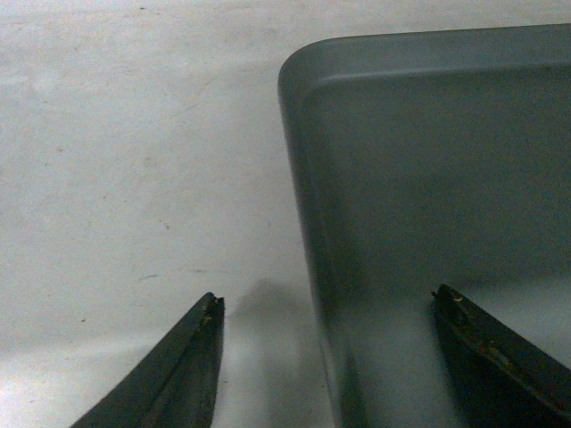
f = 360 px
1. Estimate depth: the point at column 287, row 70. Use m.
0.152 meters
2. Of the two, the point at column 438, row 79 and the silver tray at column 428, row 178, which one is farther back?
the point at column 438, row 79
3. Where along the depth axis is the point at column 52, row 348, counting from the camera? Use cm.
10.1 centimeters
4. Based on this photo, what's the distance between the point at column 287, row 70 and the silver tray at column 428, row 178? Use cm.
7.3 centimeters
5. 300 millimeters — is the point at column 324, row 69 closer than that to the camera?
yep
